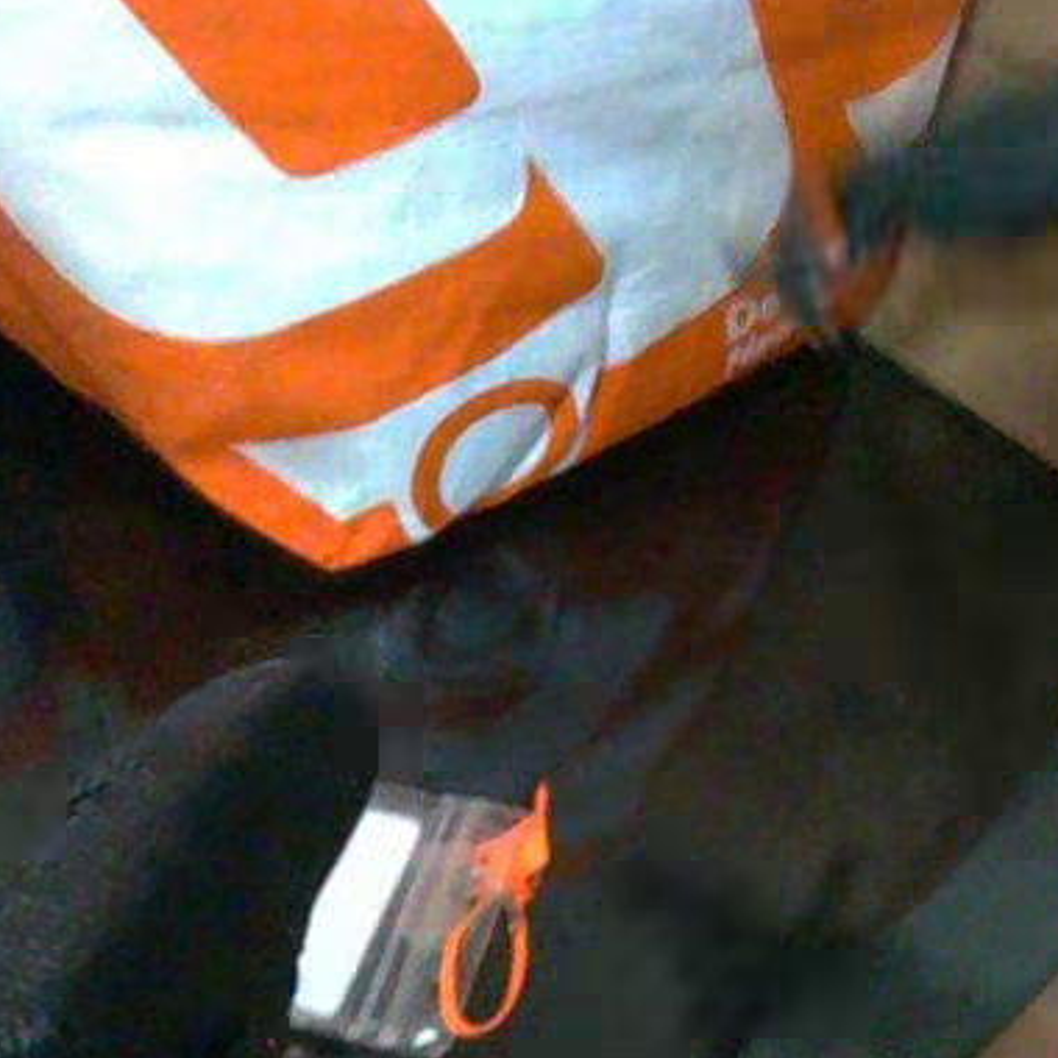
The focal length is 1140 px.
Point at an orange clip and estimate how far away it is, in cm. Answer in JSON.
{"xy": [510, 861], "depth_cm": 26.1}
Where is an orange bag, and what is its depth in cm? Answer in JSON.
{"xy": [388, 240], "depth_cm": 25.7}
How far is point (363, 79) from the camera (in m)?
0.231
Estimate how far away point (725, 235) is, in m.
0.322
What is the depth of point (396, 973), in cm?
23.9
